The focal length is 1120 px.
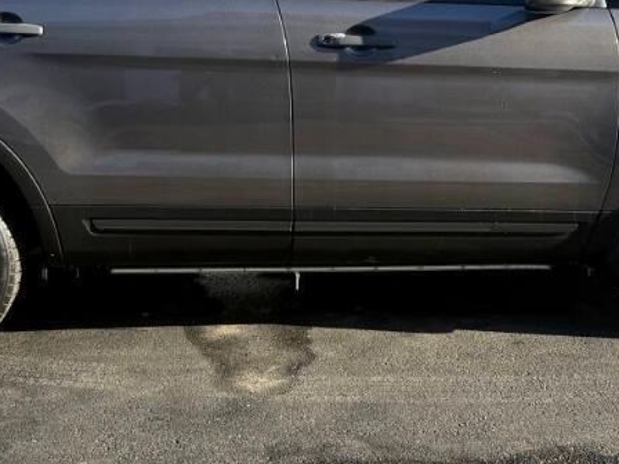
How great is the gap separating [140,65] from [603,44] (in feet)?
5.49

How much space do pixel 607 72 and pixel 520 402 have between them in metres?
1.23

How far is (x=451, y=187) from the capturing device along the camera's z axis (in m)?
4.11

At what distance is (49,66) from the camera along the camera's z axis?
12.8 ft

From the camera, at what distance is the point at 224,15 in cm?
394

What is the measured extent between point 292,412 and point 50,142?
1274 millimetres

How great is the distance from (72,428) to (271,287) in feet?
5.05

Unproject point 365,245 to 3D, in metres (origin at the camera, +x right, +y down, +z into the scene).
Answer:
(0.21, 0.05, 4.19)

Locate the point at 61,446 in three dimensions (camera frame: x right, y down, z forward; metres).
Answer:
(-0.79, 0.68, 3.58)

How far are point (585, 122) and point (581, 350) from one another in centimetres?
89

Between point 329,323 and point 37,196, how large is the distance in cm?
132

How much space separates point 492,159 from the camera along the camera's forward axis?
4116 mm

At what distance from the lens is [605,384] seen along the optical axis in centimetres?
407

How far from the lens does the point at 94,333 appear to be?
178 inches

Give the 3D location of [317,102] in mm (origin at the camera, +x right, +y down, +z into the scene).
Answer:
(27, -464, 3995)

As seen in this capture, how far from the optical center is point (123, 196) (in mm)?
4039

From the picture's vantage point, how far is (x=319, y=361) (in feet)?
13.9

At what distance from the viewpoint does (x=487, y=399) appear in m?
3.94
